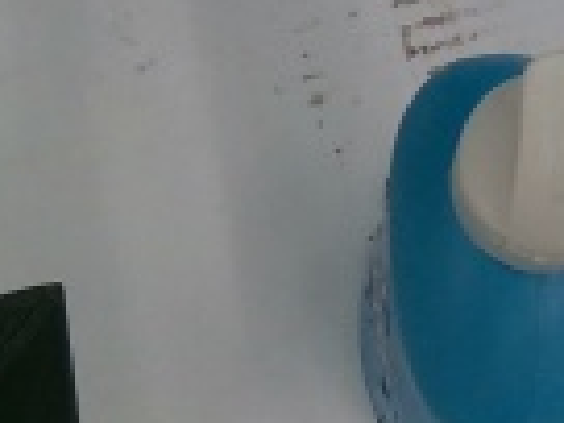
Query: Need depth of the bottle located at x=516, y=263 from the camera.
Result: 15.7 cm
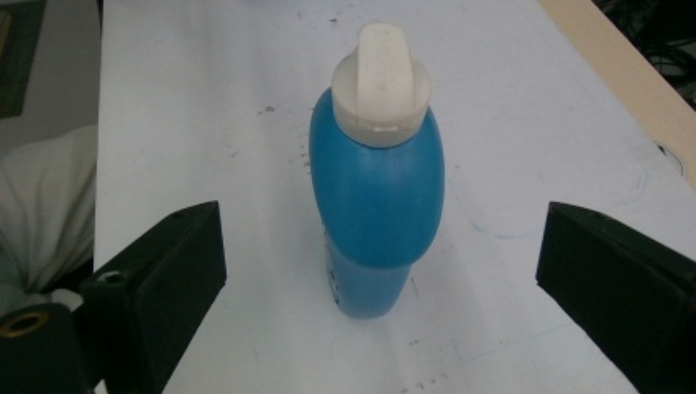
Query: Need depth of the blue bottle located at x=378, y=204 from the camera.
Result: 12.4 cm
